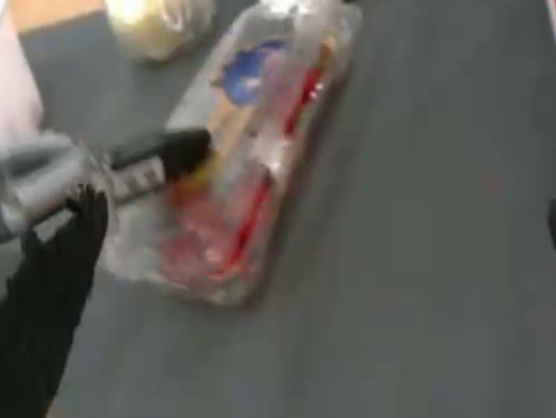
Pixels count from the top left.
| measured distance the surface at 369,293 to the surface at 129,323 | 14 cm |
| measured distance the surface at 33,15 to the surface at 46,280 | 72 cm |
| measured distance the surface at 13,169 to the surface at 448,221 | 22 cm |
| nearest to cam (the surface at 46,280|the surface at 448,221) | The surface at 46,280 |
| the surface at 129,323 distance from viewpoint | 32 cm |
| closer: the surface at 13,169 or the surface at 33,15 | The surface at 13,169 |
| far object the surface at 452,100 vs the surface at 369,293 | The surface at 452,100 |
